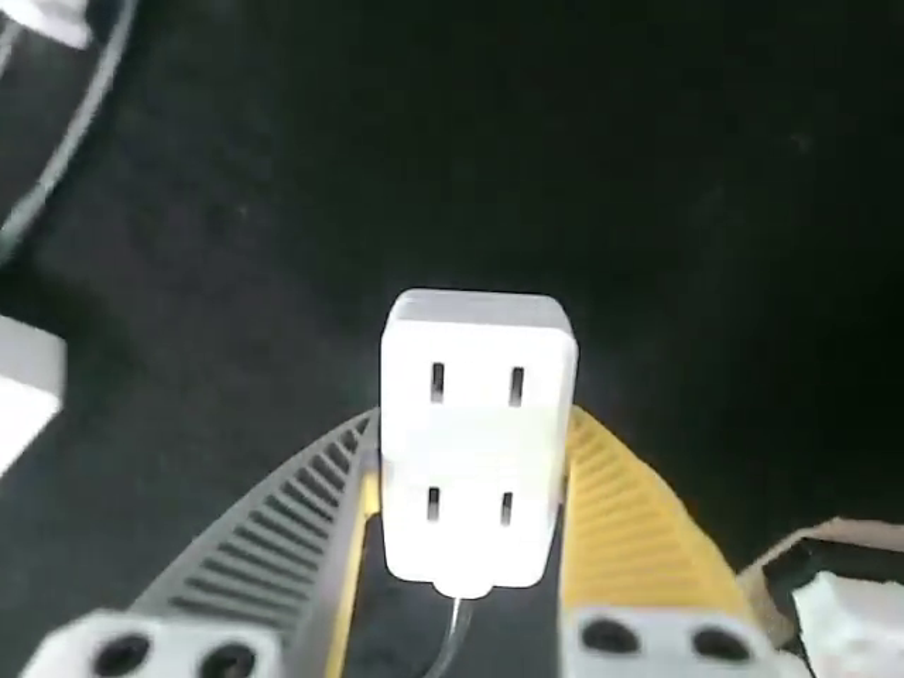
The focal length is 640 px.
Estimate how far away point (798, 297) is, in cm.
11.6
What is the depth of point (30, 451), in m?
0.140
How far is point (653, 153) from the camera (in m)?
0.109
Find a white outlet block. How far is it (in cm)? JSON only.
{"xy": [478, 366], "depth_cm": 10.1}
